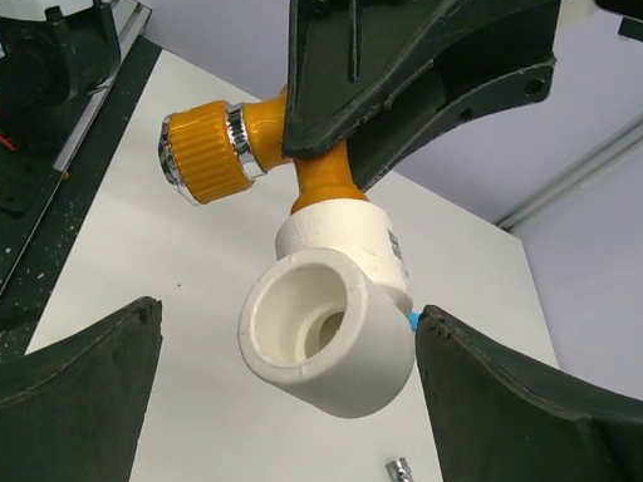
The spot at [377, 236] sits 13.4 cm from the camera.
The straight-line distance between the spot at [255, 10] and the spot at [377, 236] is 64.1 cm.
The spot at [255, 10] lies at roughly 68.1 cm from the camera.
